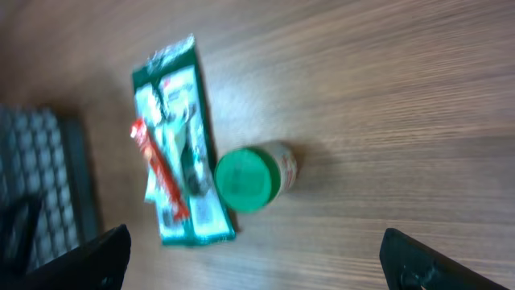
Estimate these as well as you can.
Would rotating the camera to the right push the package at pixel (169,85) further from the centre of view?
(A) yes (B) no
Answer:
A
If a sideways scanning beam hits the green lid after the package, is it travelling toward the left or right?
(A) right (B) left
Answer:
A
Trading the positions of the red packet at pixel (140,134) and the green lid, which of them, the red packet at pixel (140,134) or the green lid, moves to the left?
(A) the green lid (B) the red packet
Answer:
A
If a grayscale depth render shows close things white and distant things black, which would be blacker, the green lid or the package?
(A) the green lid (B) the package
Answer:
B
Which side should I shove the red packet at pixel (140,134) from, left or right, so it slides out of the frame across the closer side edge?
(A) right (B) left
Answer:
A
